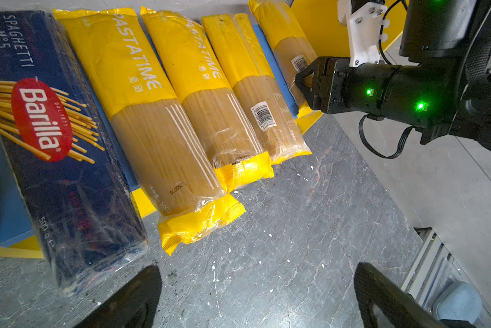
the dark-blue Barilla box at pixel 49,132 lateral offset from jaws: left: 17.3 centimeters
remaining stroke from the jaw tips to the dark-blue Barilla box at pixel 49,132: 10.2 centimeters
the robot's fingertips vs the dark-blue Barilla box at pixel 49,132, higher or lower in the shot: lower
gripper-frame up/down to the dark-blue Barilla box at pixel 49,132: up: 3.3 centimeters
